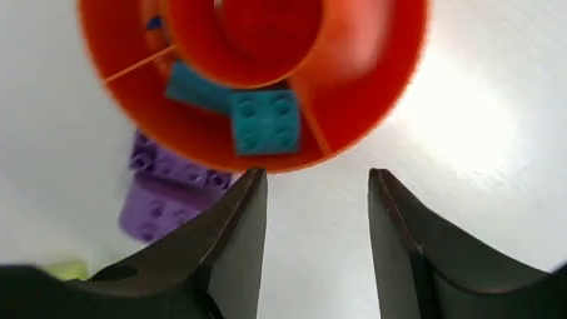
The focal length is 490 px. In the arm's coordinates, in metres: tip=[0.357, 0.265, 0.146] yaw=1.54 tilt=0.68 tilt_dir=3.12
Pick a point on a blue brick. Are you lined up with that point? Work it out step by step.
Blue brick: at (264, 116)
Going straight down, the gripper lands at: (319, 120)
Offset right in the picture ≈ -0.026 m
Offset up in the picture ≈ 0.001 m
Picture right, in the arm's axes = (cos(yaw), sin(yaw)) = (cos(1.54), sin(1.54)) = (0.031, 1.000)
Picture up, in the arm's axes = (-sin(yaw), cos(yaw)) = (-1.000, 0.031)
Move = offset right · picture right + offset up · picture up = -0.026 · (0.031, 1.000) + 0.001 · (-1.000, 0.031) = (-0.002, -0.026) m
New position = tip + move = (0.357, 0.265) + (-0.002, -0.026) = (0.355, 0.239) m
Distance to move = √((-0.002)² + (-0.026)²) = 0.026 m
Lined up (within 0.02 m)? 0.026 ≥ 0.02, so no
